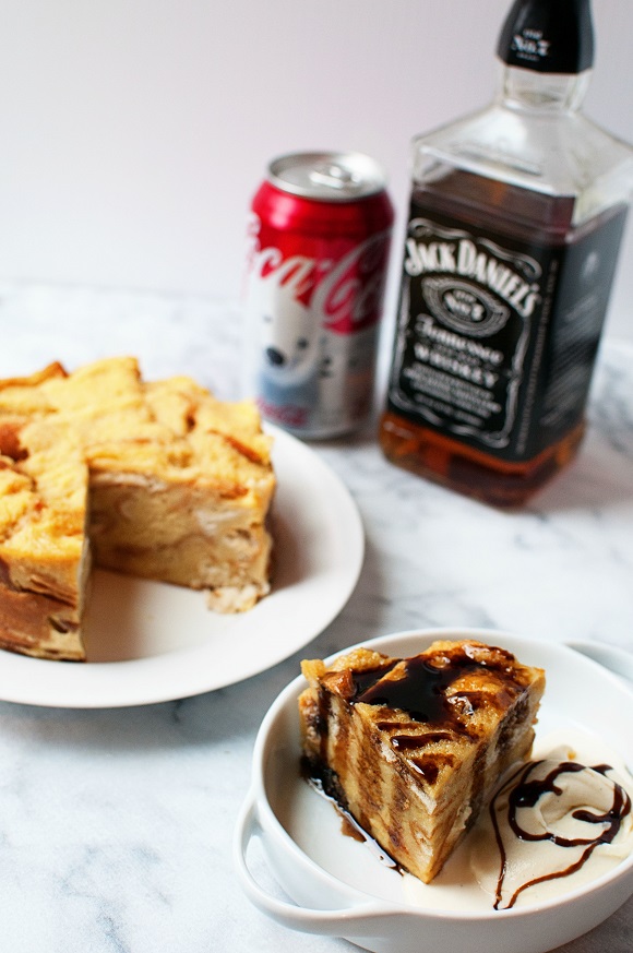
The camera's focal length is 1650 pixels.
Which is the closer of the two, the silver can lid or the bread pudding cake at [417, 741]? The bread pudding cake.
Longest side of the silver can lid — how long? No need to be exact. around 2 in
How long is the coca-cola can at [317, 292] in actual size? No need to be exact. 5 in or so.
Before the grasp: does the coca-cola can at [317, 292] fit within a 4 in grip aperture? Yes
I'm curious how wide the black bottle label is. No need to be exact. Around 3 in, I'd say.
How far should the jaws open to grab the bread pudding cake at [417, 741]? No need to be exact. Best guess: 3 in.
